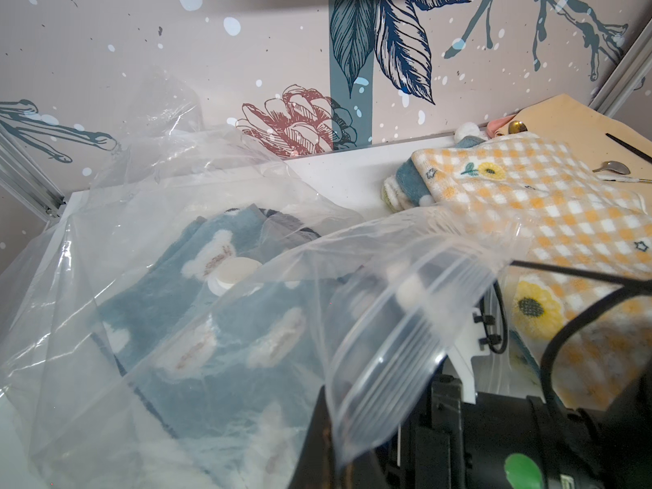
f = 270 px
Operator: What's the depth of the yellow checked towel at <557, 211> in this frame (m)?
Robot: 0.305 m
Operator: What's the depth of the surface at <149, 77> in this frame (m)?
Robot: 0.435 m
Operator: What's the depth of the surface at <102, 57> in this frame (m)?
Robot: 0.405 m
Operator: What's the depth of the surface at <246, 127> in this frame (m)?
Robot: 0.525 m
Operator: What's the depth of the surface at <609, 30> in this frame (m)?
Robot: 0.544 m
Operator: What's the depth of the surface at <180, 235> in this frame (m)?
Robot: 0.392 m
